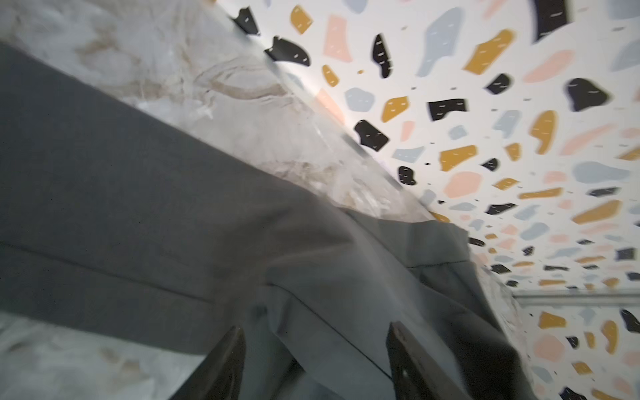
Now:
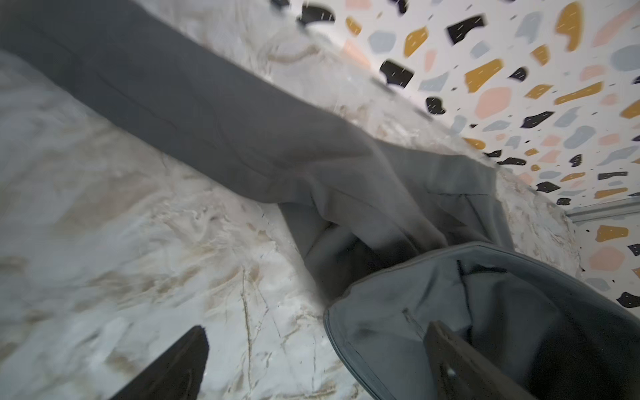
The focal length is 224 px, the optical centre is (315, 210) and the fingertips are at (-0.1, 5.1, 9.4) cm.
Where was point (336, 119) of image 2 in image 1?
[301, 192]
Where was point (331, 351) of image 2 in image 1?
out of view
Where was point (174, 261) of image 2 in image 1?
out of view
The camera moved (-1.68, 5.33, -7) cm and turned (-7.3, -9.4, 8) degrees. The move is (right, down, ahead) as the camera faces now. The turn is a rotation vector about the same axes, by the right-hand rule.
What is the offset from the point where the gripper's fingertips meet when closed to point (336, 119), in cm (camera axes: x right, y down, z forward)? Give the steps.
In image 1: (301, 192)
Lens distortion: small, but non-square pixels can throw off triangulation
Estimated depth ~ 27.9 cm
Right of the camera ~ 2.6 cm
Down from the camera ~ -10.7 cm
Offset = (right, down, depth) - fingertips = (2.6, -10.7, 27.9) - (-0.1, 5.1, 9.4) = (2.7, -15.8, 18.5) cm
If I closed now, would that point be between the fingertips? no
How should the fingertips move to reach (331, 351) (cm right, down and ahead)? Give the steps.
In image 1: out of view, so can't triangulate
Estimated depth ~ 21.9 cm
Right of the camera ~ 1.6 cm
Down from the camera ~ 12.8 cm
Offset = (right, down, depth) - fingertips = (1.6, 12.8, 21.9) - (-0.1, 5.1, 9.4) = (1.7, 7.7, 12.5) cm
If I closed now, would that point be between the fingertips? no
